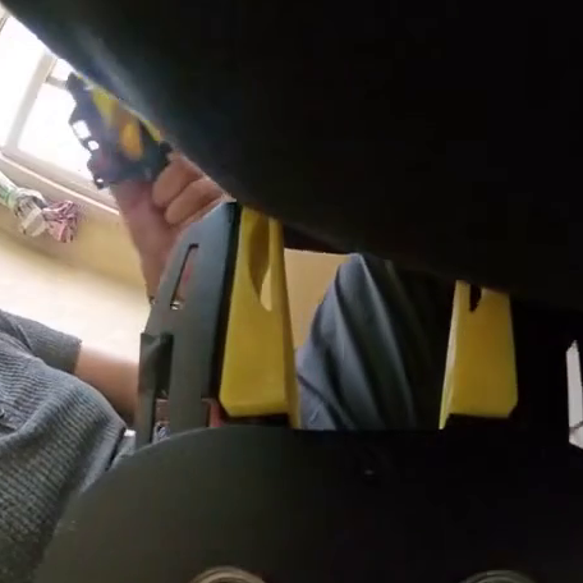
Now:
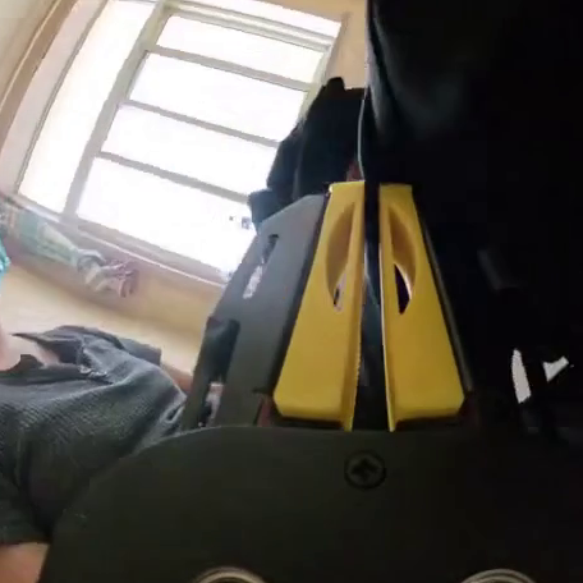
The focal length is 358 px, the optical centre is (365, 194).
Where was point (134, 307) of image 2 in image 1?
[76, 255]
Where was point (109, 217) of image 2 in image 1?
[54, 152]
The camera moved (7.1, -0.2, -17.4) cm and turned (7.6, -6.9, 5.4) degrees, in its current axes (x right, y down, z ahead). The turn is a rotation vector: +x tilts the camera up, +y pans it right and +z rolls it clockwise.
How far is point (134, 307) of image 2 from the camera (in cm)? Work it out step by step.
Same point in image 1: (76, 255)
Lens distortion: too large to triangulate
Depth ≈ 175.3 cm
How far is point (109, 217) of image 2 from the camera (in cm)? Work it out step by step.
Same point in image 1: (54, 152)
Lens distortion: too large to triangulate
Depth ≈ 200.0 cm
